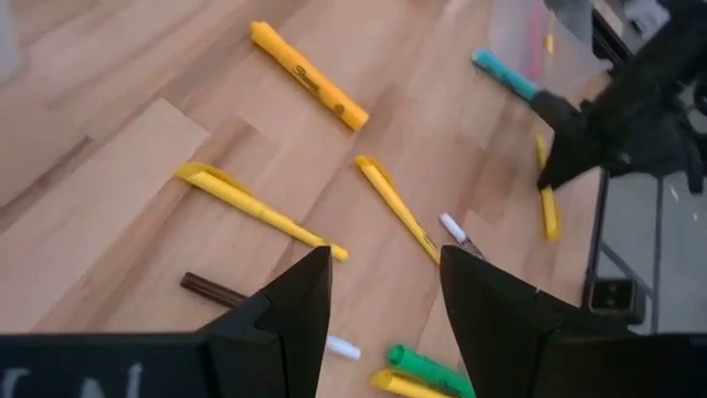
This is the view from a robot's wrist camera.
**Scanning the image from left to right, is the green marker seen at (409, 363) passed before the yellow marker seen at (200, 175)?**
no

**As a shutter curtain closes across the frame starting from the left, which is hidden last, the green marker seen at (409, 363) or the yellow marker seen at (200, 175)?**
the green marker

